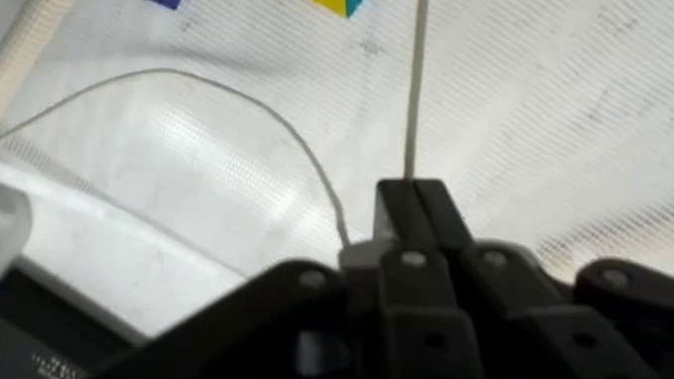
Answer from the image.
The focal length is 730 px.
Query: Check which of the point at <343, 28> and the point at <82, 306> is farther from the camera.
Result: the point at <82, 306>
Query: What's the range from the camera to the point at <376, 135>? No need to be exact.
Result: about 0.31m
Query: Find the distance between the point at <83, 184> and the camera. No need to be exact.
Result: about 0.32m
Query: For this image, determine the depth of the point at <382, 149>. No need to be exact.
Result: about 0.32m
